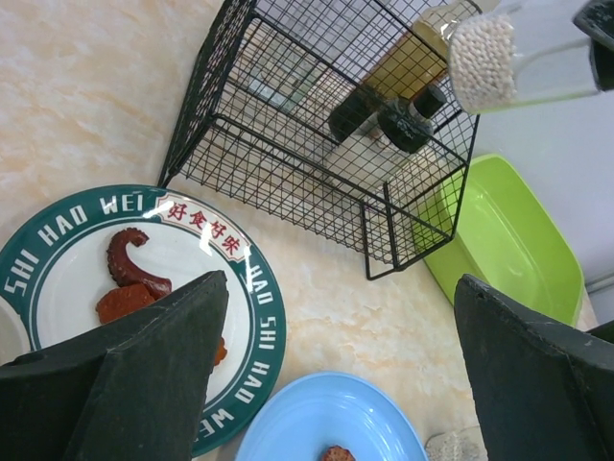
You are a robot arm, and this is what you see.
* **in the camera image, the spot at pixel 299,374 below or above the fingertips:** below
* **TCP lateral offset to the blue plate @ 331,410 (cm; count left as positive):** 0.5
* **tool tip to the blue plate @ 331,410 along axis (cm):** 2.8
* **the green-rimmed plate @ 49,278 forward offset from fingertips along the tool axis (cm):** 6.5
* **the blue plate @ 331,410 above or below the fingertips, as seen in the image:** below
